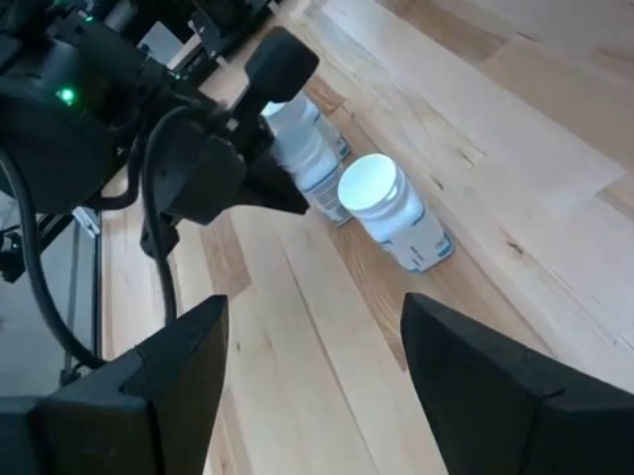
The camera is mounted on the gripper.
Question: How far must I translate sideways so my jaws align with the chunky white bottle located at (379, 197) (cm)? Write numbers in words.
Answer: Right by five centimetres.

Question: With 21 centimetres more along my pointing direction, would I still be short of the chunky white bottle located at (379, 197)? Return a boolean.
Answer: False

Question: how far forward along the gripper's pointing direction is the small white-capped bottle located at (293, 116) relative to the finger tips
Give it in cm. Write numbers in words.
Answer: Twenty-four centimetres.

